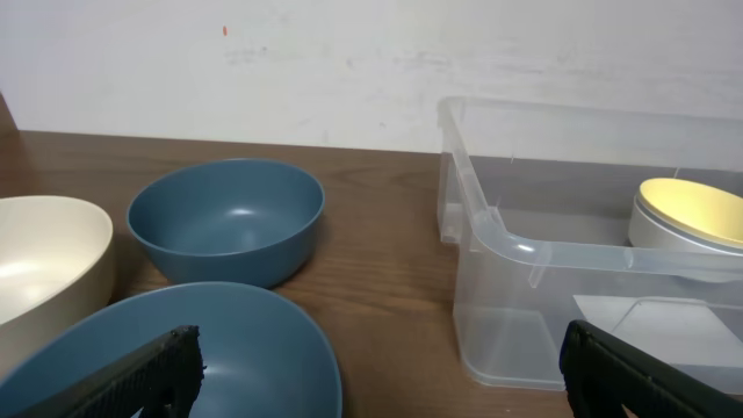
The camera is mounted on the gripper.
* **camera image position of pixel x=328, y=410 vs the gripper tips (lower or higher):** Lower.
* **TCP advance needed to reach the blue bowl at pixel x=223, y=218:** 0.285 meters.
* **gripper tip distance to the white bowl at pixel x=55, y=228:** 0.371 meters.
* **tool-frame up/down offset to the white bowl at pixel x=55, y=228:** Down by 0.089 meters.
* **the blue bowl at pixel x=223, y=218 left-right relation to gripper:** Left.
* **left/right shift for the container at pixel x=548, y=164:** Right by 0.204 meters.
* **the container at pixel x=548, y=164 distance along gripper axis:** 0.348 meters.
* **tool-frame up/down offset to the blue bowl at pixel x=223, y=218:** Down by 0.113 meters.
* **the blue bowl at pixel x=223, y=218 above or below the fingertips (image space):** Above.
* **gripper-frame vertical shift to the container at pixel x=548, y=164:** Down by 0.073 meters.
